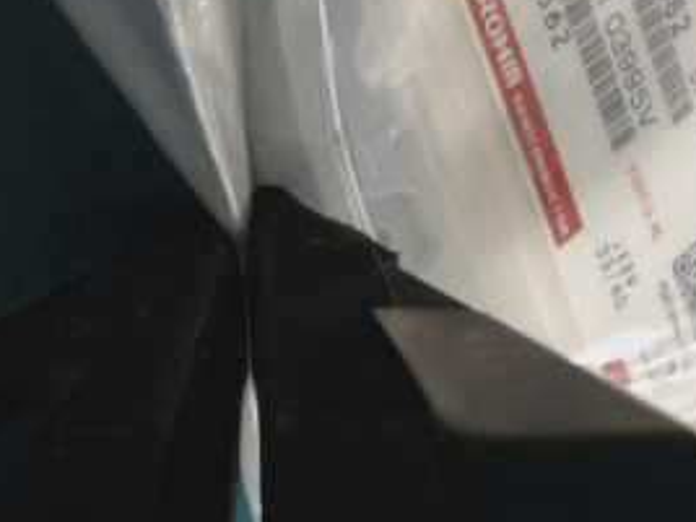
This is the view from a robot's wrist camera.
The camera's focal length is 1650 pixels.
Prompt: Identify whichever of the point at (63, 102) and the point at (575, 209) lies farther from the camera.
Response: the point at (575, 209)

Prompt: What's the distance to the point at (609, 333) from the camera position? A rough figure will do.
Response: 7 inches

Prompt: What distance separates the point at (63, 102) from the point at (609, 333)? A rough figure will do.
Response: 3 inches

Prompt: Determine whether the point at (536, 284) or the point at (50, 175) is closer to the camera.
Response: the point at (50, 175)

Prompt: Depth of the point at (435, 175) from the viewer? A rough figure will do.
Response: 7 inches

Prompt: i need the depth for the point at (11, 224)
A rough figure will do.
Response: 6 inches

